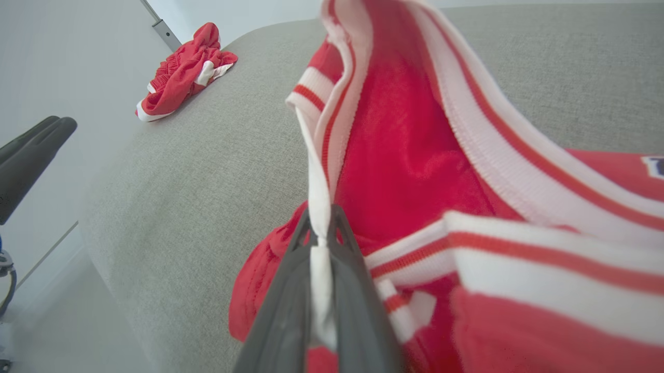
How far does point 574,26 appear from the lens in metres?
0.19

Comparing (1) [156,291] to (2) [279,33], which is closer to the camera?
(1) [156,291]

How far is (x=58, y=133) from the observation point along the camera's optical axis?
17.4 centimetres

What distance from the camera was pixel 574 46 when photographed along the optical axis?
0.572 feet

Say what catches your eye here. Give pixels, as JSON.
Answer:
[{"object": "red jersey", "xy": [404, 156]}]

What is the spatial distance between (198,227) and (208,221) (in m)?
0.01

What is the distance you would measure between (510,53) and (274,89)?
0.739ft

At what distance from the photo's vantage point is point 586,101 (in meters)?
0.14

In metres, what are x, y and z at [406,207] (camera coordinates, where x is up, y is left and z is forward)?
(-0.001, -0.040, 0.138)

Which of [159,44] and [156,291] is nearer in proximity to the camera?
[156,291]

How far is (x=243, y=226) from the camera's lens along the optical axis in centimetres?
19.6

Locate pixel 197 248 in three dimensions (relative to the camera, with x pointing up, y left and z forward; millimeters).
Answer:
(-36, 111, 207)

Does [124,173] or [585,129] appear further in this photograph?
[124,173]

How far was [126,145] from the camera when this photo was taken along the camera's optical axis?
39.3 centimetres

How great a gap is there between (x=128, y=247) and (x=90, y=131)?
0.86 meters

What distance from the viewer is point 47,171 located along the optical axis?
2.466ft

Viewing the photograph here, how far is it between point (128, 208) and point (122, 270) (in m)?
0.08

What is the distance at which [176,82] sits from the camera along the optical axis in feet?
1.14
